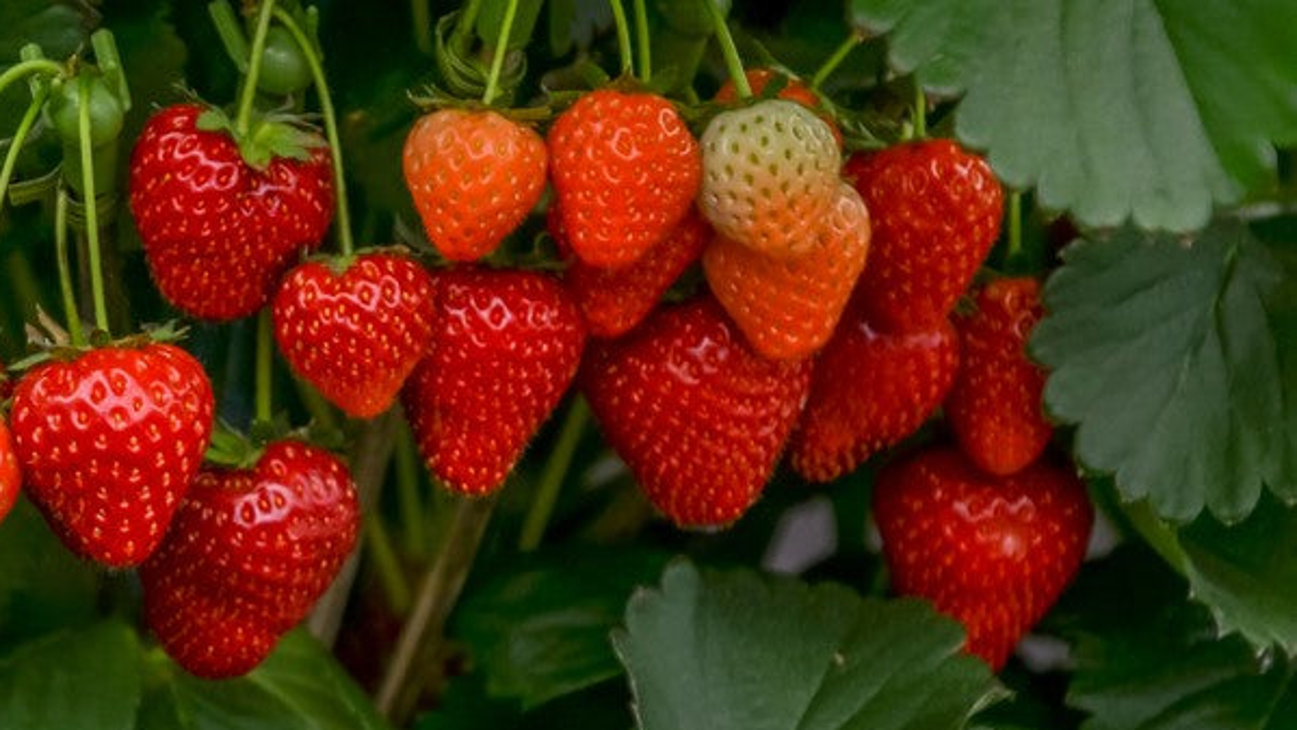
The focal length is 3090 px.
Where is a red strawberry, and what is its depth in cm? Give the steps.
Position in the image: (250, 557)
Edge pixels: (169, 655), (334, 455)
Apparent span = √((334 - 169)² + (655 - 455)²) = 259 px
Physical span ≈ 4.0 cm
Depth = focal length × physical span / apparent span = 3090 × 4.0 / 259 = 47.7 cm
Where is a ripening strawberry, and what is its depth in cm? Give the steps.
Position in the image: (693, 410)
Edge pixels: (635, 332), (756, 499)
Apparent span = √((756 - 635)² + (499 - 332)²) = 206 px
Physical span ≈ 3.2 cm
Depth = focal length × physical span / apparent span = 3090 × 3.2 / 206 = 48.0 cm
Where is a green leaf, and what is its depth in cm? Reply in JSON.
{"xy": [802, 700], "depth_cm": 50.2}
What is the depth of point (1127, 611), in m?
0.554
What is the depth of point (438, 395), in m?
0.477
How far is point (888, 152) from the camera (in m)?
0.480
